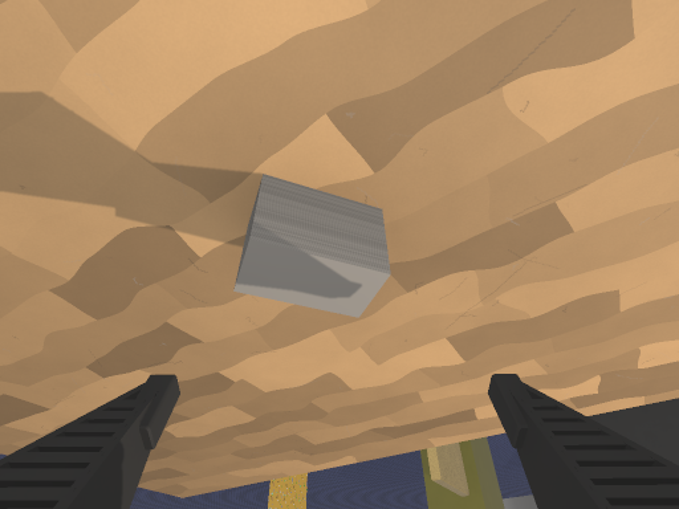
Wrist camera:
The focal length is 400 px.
depth at the spot at pixel x=488, y=52 = 10.9 cm.
farther item, the spot at pixel x=439, y=35 vs the spot at pixel x=612, y=280 = The spot at pixel x=612, y=280.
distance between the spot at pixel x=486, y=497 and the block at pixel x=313, y=249 = 211.5 cm.
real distance the spot at pixel x=439, y=35 to the spot at pixel x=488, y=52 = 1.5 cm.
d(the spot at pixel x=612, y=280, the spot at pixel x=650, y=81) = 9.8 cm.
